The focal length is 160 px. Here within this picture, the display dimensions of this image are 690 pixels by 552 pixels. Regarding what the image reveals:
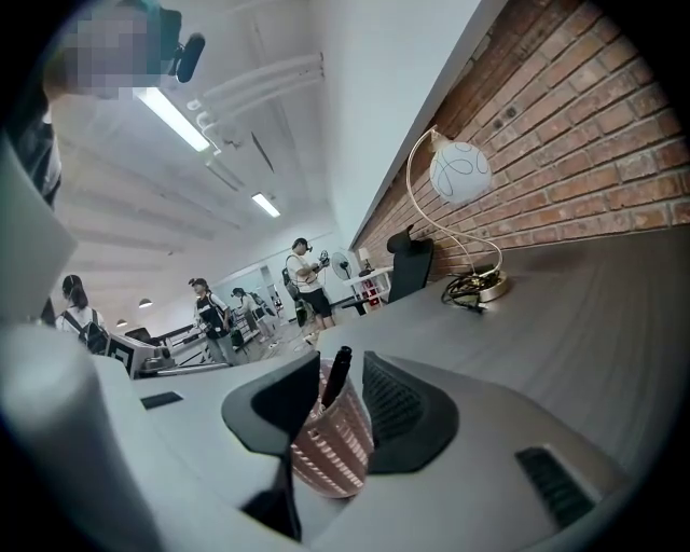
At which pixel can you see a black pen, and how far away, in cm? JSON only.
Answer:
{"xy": [336, 375], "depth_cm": 9.8}

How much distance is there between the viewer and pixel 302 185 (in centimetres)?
374.1

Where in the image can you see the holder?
(334, 442)

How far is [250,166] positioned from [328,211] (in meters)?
3.056

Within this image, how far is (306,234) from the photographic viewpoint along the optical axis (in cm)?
482.3

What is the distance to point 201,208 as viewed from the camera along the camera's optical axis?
2888 millimetres

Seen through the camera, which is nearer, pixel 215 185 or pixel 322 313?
pixel 322 313

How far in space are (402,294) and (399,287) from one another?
0.086 meters

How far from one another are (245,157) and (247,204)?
2404 millimetres

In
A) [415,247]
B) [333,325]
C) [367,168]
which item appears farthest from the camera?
[333,325]

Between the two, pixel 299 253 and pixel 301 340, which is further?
pixel 301 340

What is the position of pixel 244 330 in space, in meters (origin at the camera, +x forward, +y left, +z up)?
(4.147, 2.925, -1.687)

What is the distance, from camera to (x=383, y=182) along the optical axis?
113.8cm

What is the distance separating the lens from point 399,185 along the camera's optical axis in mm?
1146

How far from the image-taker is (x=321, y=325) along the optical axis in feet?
7.594

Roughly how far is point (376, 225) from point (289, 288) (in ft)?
4.793

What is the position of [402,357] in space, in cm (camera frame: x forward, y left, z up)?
(24.6, -9.6, -14.2)

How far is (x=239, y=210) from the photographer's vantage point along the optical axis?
3901 mm

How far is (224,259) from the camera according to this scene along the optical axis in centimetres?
474.6
